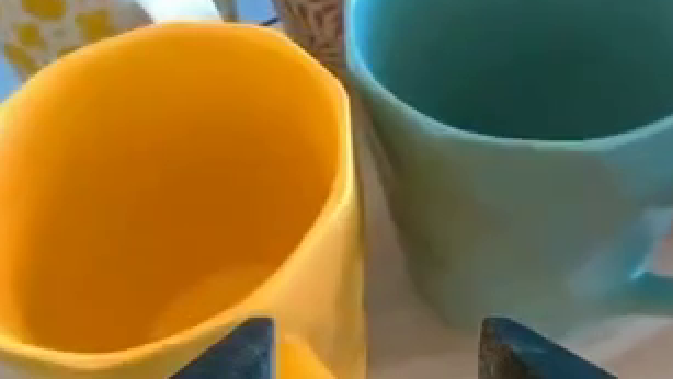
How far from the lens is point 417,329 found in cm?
21.9

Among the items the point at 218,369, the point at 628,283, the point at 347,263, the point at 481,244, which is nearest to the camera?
the point at 218,369

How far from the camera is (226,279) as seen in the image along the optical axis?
207 millimetres

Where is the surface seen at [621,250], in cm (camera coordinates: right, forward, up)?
(6.5, 16.3, -1.4)

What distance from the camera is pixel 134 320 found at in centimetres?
19.5

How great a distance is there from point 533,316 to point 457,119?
60mm

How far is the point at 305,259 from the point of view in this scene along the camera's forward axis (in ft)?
0.403

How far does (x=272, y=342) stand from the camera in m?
0.096

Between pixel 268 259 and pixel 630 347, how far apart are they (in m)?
0.234

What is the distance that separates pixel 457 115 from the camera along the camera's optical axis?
20.9 centimetres

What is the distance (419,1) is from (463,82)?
0.098 ft

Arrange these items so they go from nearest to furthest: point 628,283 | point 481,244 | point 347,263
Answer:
1. point 347,263
2. point 481,244
3. point 628,283

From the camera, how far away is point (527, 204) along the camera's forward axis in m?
0.143

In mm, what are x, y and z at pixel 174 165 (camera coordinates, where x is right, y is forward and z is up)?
(-43, 187, 6)

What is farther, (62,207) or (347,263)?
(62,207)

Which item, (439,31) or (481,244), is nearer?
(481,244)

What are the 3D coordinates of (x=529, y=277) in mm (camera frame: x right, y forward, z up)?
(46, 170, -21)

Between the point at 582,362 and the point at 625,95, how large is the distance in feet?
0.403

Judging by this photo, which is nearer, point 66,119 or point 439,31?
point 66,119

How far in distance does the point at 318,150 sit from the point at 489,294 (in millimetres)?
61

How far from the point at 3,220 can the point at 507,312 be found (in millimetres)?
128

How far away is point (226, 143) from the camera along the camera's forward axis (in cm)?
18.3

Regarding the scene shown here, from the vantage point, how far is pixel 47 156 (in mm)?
166
